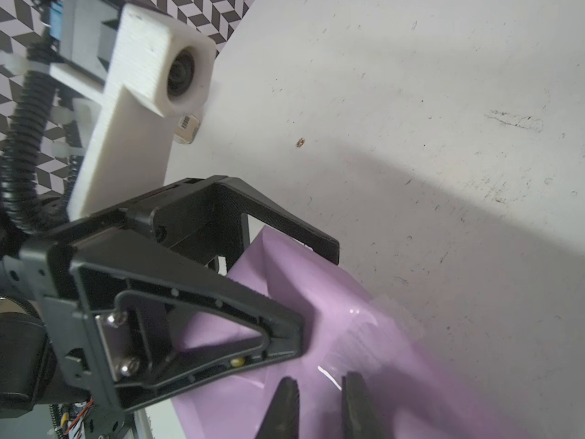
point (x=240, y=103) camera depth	46.2 centimeters
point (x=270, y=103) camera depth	41.3 centimeters
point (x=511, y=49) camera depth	24.2 centimeters
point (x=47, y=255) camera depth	11.0 centimeters
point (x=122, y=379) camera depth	12.2 centimeters
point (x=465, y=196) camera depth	22.0 centimeters
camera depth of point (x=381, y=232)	24.8 centimeters
